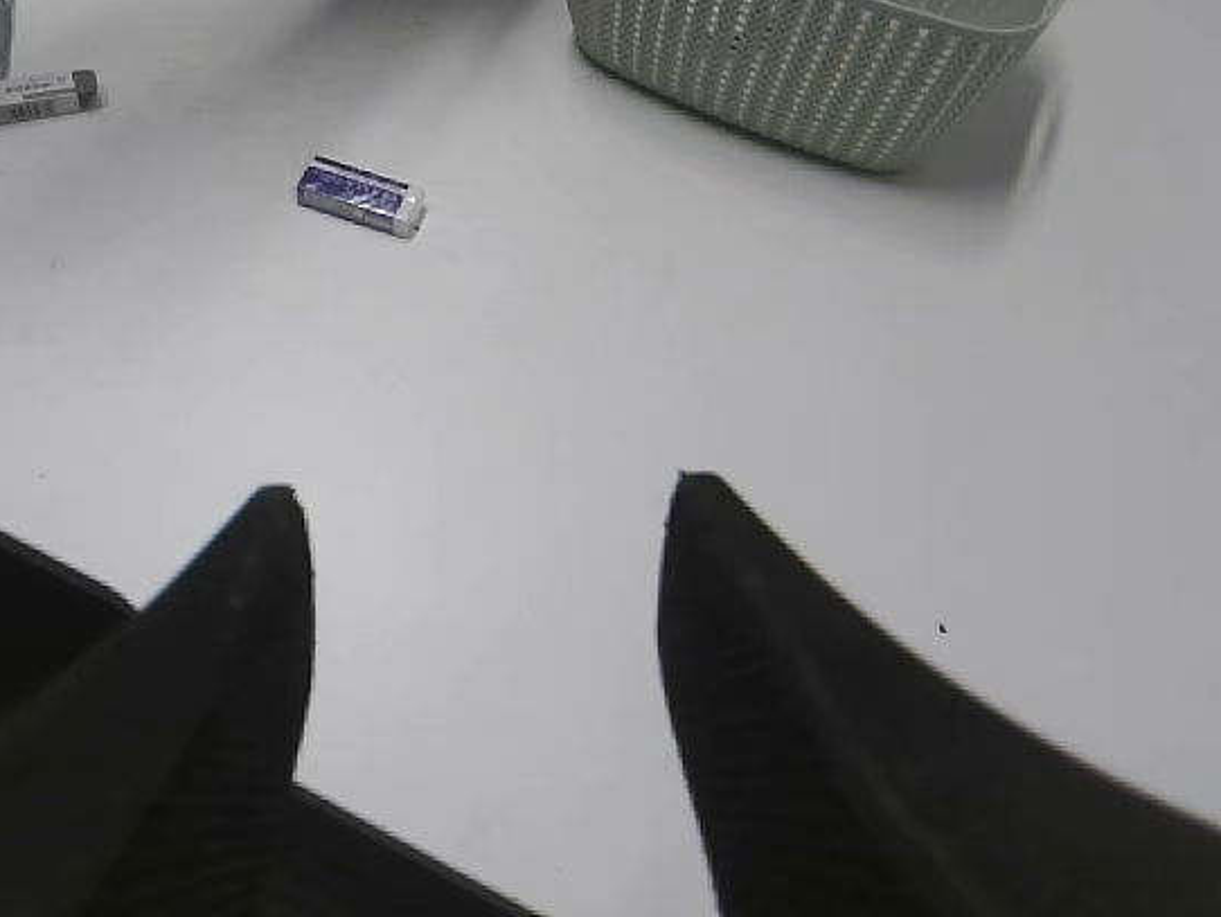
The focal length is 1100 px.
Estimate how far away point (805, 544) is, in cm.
36.7
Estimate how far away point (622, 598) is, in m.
0.350
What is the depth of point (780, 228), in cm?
45.4
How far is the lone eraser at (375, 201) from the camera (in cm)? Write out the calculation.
Real size ≈ 5.1 cm
Endpoints: (301, 177), (425, 218)
Apparent size = sqrt((425 - 301)^2 + (218 - 177)^2) = 131 px
Distance = focal length * real size / apparent size = 1100 * 5.1 / 131 = 42.8 cm
